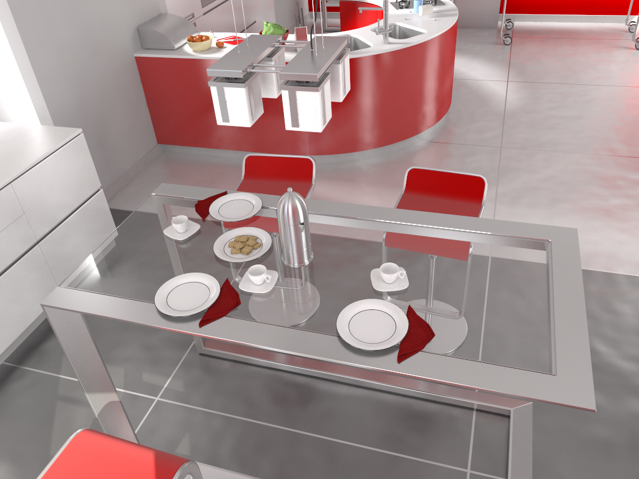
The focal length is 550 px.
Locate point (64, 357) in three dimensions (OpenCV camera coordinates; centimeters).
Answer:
(-138, 64, 301)

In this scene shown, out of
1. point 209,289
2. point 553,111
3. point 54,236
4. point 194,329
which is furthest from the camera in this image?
point 553,111

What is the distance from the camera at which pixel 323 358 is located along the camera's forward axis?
5.16 feet

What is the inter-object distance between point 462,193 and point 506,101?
3115 millimetres

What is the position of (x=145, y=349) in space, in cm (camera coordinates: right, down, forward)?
(-95, 60, 301)

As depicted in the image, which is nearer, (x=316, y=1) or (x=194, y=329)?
(x=316, y=1)

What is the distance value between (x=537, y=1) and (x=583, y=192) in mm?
4331

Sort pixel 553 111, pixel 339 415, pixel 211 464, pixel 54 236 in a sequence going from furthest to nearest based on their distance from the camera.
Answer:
pixel 553 111, pixel 54 236, pixel 339 415, pixel 211 464

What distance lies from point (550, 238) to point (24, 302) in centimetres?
268

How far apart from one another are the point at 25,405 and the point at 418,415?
6.34 ft

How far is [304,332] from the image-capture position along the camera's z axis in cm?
166

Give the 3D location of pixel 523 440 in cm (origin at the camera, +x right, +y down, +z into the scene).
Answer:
(88, 87, 239)

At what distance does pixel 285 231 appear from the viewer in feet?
6.00

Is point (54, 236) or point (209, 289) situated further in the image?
point (54, 236)

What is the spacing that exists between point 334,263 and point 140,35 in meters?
3.39

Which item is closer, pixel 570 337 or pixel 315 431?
pixel 570 337

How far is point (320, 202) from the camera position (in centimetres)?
223

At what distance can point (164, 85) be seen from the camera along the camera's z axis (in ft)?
14.7

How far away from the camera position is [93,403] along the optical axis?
2.16 meters

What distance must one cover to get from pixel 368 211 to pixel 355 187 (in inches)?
82.4

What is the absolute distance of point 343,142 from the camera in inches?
174

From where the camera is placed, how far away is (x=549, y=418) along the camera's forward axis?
2.50 m

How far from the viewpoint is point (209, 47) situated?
4340 millimetres
